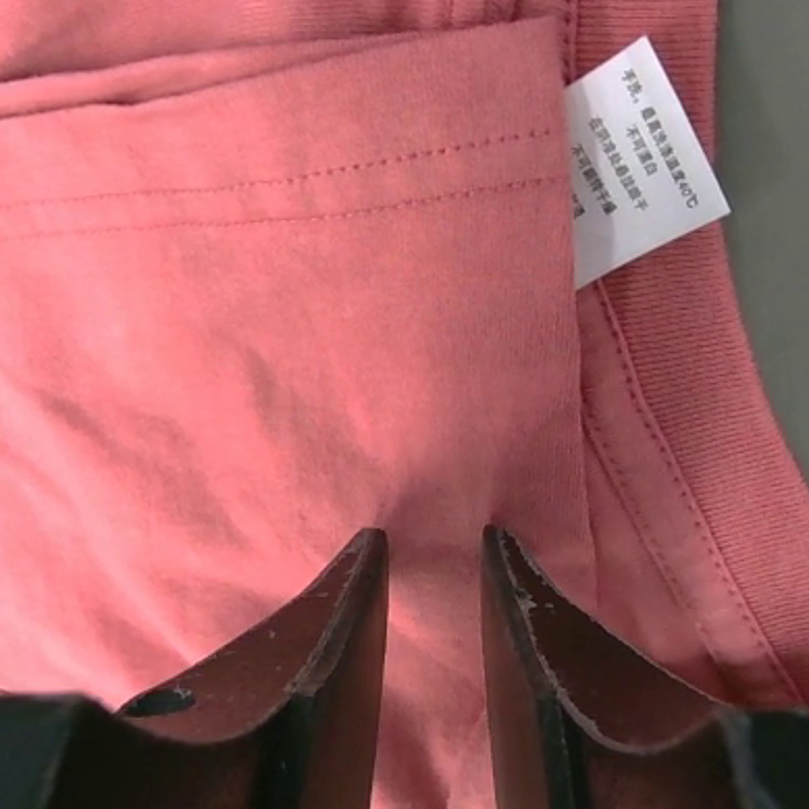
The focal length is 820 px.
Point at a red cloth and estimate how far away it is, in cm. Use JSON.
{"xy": [184, 252], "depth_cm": 14.2}
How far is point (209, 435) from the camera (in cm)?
15.6
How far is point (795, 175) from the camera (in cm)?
11.5
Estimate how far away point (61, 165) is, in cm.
14.1
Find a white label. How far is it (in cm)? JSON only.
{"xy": [645, 184], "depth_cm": 11.8}
